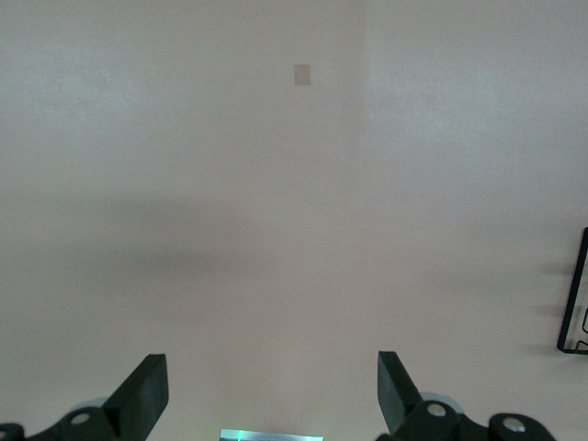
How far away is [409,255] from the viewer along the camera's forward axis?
1.952ft

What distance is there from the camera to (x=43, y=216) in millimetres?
583

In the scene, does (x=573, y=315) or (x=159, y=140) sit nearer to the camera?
(x=159, y=140)

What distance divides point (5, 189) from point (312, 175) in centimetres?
49.8

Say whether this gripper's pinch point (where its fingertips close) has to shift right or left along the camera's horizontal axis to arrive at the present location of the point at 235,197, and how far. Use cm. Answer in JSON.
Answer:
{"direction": "left", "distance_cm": 8.8}

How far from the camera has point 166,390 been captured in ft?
0.50

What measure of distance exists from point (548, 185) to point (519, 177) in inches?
1.99

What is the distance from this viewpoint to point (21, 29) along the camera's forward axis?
20.52 inches

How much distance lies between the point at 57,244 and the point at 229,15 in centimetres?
46.2

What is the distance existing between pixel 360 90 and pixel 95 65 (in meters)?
0.40

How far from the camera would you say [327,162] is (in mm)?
562

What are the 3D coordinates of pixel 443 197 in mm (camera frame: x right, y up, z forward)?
(236, 44, 573)

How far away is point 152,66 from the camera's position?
0.53m

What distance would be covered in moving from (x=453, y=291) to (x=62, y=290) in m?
0.67

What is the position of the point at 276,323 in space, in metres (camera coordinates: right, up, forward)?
(-0.036, -0.174, 0.623)

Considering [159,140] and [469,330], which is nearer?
[159,140]

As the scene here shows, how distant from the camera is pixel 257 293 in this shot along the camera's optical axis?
611 mm

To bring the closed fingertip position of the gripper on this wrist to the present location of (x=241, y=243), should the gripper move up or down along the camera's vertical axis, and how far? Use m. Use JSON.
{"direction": "up", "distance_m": 0.030}

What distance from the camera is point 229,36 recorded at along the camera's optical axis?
0.52 metres

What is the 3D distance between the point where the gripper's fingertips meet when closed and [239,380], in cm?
54.1

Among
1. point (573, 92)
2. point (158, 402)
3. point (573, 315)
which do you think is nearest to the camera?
point (158, 402)

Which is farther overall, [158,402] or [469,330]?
[469,330]

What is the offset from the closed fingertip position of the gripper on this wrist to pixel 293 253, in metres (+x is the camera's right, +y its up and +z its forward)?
(0.005, 0.015, 0.430)

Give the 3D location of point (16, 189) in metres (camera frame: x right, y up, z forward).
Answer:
(-0.455, 0.057, 0.573)

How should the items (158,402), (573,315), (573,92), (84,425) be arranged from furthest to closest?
(573,315) > (573,92) > (158,402) > (84,425)

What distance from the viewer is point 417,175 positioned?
566 millimetres

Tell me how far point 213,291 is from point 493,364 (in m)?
0.52
